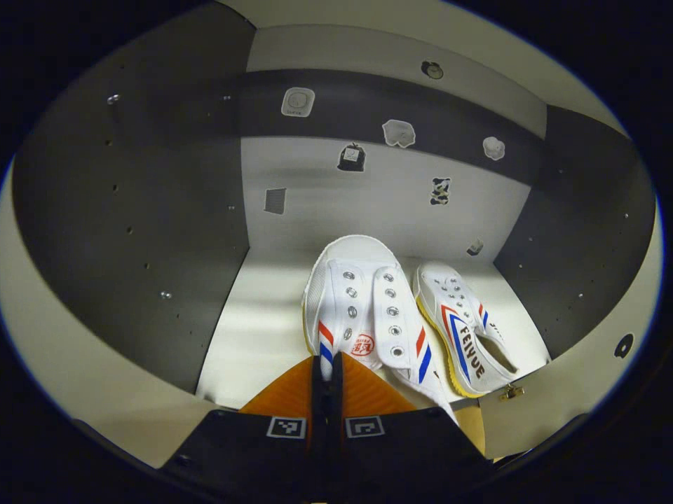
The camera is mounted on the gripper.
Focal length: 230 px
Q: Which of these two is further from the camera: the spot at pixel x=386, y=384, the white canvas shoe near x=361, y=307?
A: the white canvas shoe near x=361, y=307
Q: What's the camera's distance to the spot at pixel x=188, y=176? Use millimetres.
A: 156 mm
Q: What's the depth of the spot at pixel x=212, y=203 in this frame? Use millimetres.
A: 215 mm
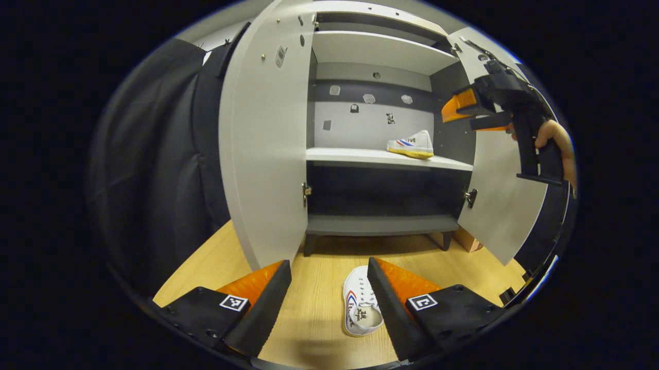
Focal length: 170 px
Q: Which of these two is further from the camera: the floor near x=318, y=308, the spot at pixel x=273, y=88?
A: the floor near x=318, y=308
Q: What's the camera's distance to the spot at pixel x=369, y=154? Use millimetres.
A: 397 mm
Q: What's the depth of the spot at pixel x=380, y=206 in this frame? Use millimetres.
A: 539 mm
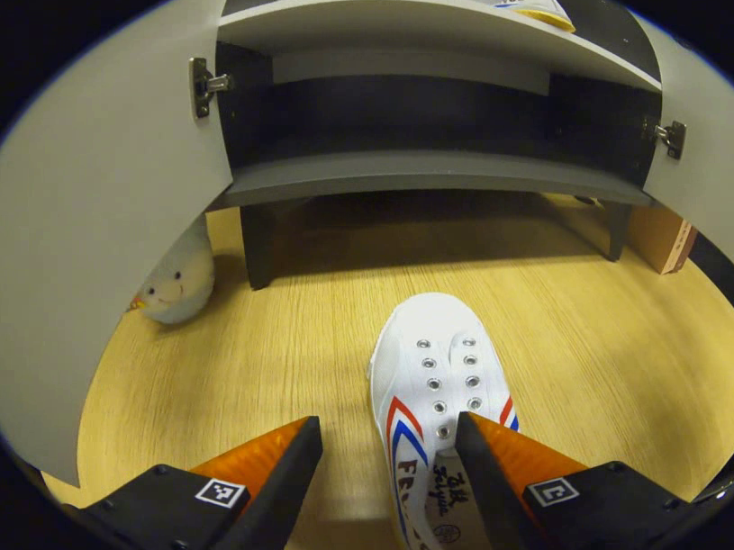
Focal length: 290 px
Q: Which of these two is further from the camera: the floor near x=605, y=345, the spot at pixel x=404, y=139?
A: the spot at pixel x=404, y=139
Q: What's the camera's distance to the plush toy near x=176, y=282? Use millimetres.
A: 219 mm
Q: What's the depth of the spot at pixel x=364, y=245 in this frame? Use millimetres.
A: 344 mm
